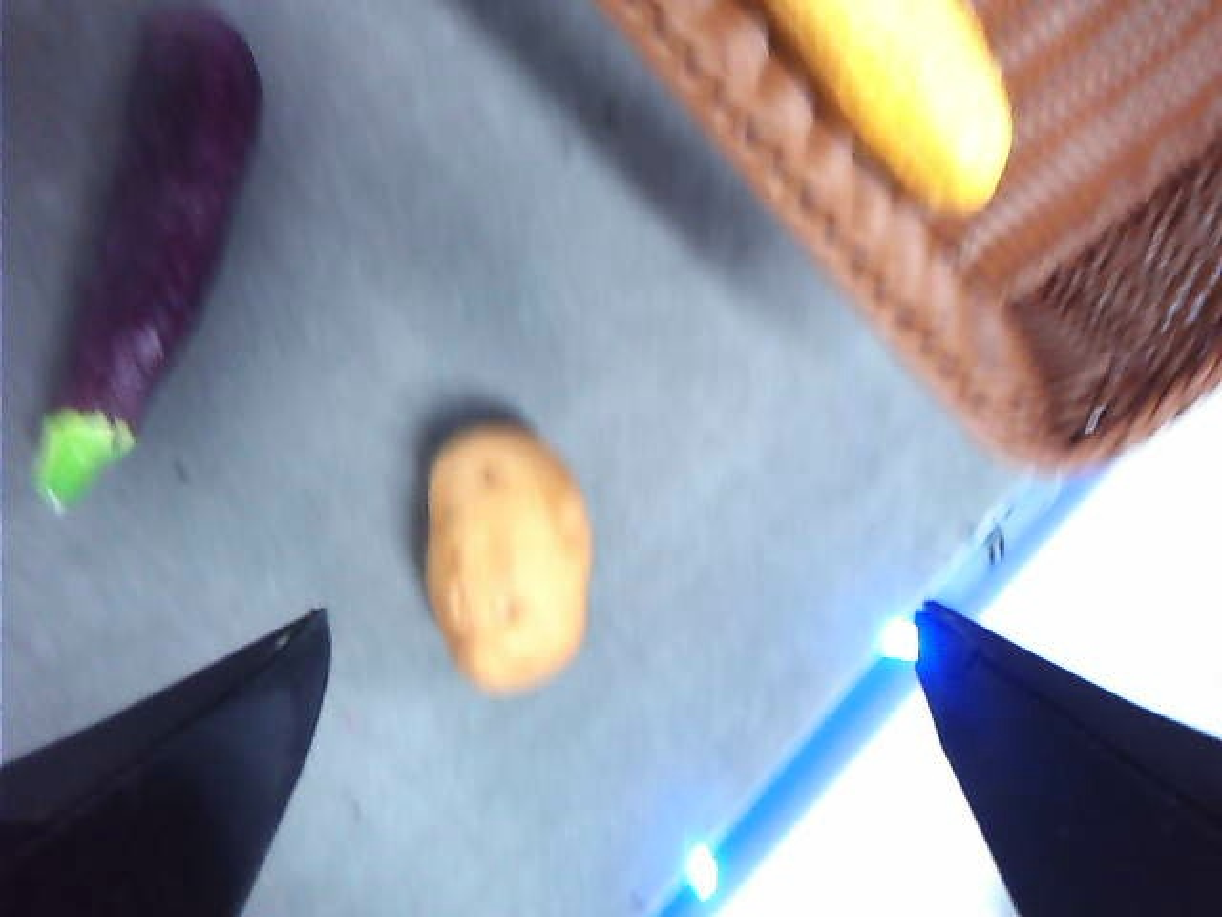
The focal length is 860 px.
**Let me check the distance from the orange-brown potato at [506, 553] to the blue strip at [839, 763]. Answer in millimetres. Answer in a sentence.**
The blue strip at [839, 763] lies at a distance from the orange-brown potato at [506, 553] of about 192 millimeters.

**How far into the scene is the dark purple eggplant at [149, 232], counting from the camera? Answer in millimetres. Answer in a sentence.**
The camera's distance to the dark purple eggplant at [149, 232] comes out to 285 millimeters.

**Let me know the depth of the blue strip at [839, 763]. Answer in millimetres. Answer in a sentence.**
In this image, the depth of the blue strip at [839, 763] is roughly 383 millimeters.

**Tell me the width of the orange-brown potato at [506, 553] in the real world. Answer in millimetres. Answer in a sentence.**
From the image, the width of the orange-brown potato at [506, 553] is estimated at 58 millimeters.

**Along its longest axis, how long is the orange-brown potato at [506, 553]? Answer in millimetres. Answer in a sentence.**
Lengthwise, the orange-brown potato at [506, 553] comes in at around 94 millimeters.

